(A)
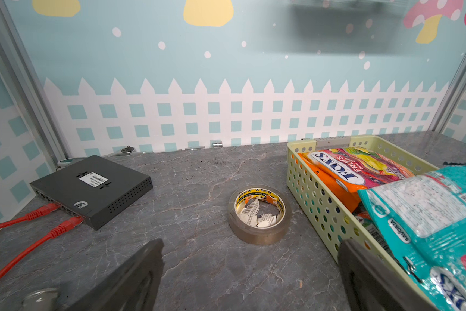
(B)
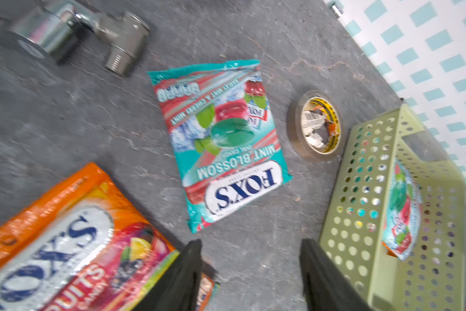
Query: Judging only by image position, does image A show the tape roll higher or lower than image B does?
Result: Lower
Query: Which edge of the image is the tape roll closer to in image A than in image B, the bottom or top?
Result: Bottom
